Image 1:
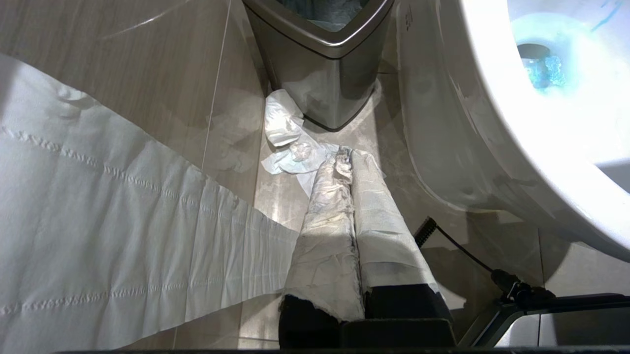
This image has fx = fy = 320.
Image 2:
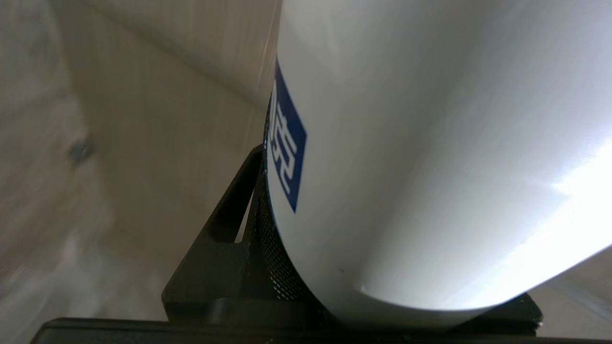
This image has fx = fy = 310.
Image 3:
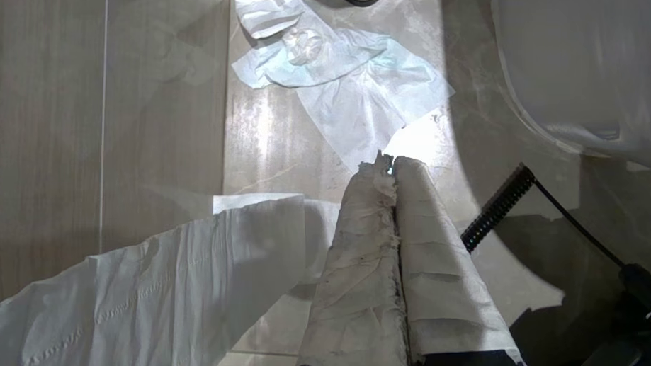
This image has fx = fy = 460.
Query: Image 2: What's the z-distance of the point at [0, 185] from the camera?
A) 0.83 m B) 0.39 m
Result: A)
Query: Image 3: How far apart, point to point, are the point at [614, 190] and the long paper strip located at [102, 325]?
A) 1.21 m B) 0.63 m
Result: B)
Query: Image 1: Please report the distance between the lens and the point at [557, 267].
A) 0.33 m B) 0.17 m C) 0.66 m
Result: C)
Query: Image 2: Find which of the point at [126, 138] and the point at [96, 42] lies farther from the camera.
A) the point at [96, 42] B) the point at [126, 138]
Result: B)
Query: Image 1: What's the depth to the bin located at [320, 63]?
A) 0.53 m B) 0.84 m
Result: A)
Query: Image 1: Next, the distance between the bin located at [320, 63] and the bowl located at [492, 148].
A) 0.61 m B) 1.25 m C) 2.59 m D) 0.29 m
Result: D)
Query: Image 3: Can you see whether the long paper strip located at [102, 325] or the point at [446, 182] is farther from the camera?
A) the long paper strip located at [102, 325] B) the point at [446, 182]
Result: B)
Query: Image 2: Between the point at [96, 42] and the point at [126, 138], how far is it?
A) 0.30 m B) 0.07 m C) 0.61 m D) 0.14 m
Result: A)
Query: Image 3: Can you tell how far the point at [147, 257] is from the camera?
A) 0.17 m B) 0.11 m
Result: A)
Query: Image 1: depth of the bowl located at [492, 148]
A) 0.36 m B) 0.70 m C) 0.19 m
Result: A)
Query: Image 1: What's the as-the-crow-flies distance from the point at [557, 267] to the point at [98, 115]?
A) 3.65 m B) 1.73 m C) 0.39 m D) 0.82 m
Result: D)
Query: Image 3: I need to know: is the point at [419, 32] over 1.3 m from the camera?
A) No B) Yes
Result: A)
